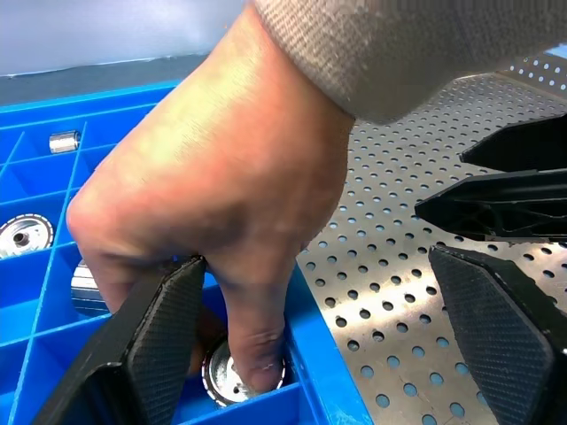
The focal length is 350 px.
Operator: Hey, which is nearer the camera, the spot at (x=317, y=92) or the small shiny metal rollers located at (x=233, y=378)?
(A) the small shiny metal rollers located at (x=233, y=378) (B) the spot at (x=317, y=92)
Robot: B
